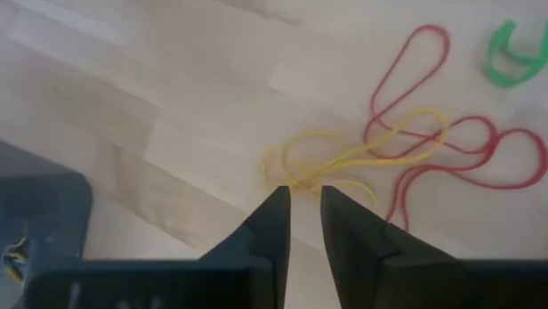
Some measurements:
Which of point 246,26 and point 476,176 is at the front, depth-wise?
Point 476,176
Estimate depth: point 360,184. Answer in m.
Approximately 0.196 m
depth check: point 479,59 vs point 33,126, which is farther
Point 33,126
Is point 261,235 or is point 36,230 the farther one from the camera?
Point 36,230
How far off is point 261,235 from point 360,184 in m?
Approximately 0.143 m
